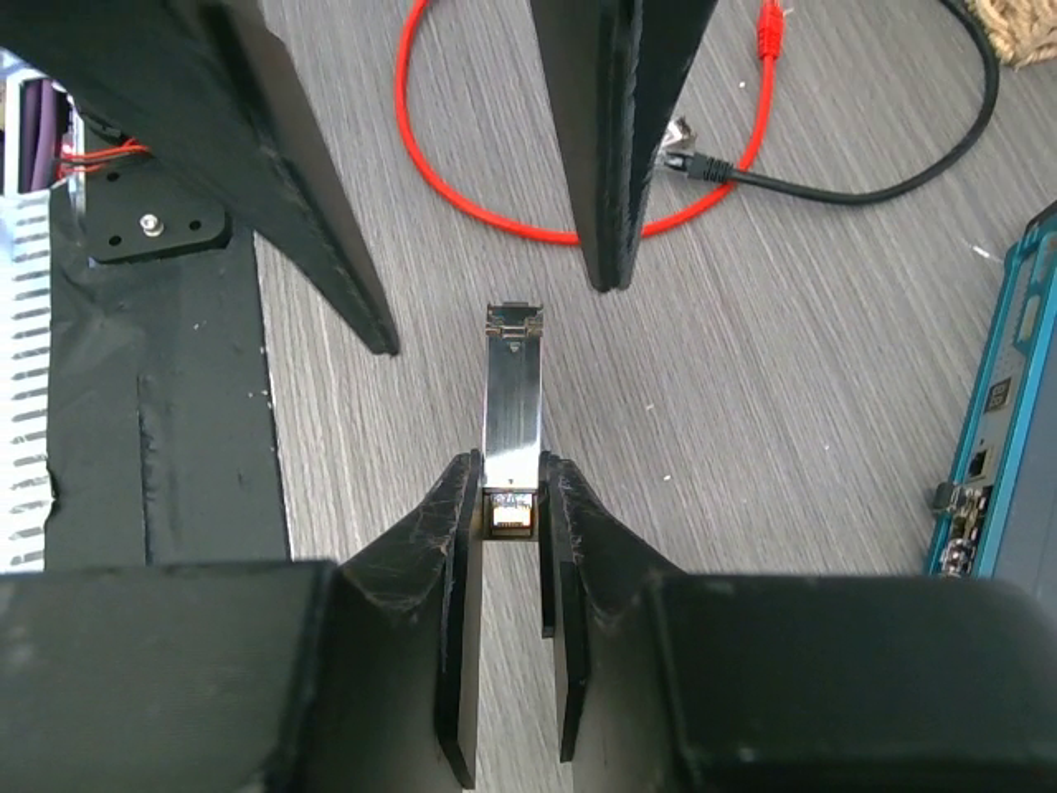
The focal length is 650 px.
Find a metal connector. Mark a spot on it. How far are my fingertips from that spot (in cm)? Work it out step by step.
Where the fingertips would meet: pixel (518, 474), depth ≈ 14.9 cm
Metal connector: pixel (516, 322), depth ≈ 15.9 cm
Forward = object depth − fingertip depth = 15.9 − 14.9 = 1.0 cm
Right of the fingertips ≈ -0.1 cm
Down from the fingertips ≈ -3.6 cm
Straight-line distance = √(forward² + right² + down²) = √(1.0² + (-0.1)² + (-3.6)²) = 3.7 cm
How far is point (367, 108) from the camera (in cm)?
36.5
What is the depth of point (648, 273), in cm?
33.2
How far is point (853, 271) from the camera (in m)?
0.334
